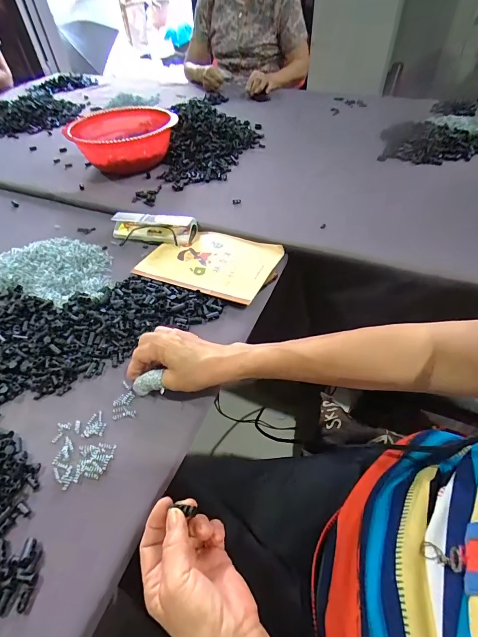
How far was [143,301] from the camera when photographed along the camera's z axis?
1.579 feet

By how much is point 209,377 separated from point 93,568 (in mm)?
186

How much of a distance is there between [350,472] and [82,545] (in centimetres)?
28.7

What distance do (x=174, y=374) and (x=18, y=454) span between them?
180 mm

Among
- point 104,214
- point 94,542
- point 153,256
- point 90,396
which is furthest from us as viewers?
point 104,214

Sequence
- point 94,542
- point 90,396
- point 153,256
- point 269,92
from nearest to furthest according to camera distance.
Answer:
point 94,542
point 90,396
point 153,256
point 269,92

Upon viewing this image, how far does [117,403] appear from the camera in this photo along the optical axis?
38.2 centimetres

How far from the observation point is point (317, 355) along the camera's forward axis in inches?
13.82

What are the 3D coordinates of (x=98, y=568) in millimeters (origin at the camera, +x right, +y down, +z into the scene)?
(-117, 207, 276)

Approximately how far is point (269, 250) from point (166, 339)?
26.9cm

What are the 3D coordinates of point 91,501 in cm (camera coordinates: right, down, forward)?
(-13.8, 17.1, 31.2)

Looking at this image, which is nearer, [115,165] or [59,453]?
[59,453]

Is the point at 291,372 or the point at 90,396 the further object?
the point at 90,396

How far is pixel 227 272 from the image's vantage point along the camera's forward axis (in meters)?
0.52

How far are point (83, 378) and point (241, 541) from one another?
10.39 inches

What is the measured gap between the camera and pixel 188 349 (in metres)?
0.35

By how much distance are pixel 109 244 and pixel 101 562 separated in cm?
49.4

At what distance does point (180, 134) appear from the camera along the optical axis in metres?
0.80

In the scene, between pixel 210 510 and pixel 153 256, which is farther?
pixel 153 256

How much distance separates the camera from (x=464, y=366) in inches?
11.94

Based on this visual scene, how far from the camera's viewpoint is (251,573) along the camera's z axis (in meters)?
0.34

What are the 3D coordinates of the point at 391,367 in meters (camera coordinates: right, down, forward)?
(0.154, 0.050, 0.337)

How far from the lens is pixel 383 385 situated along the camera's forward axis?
35.2 cm
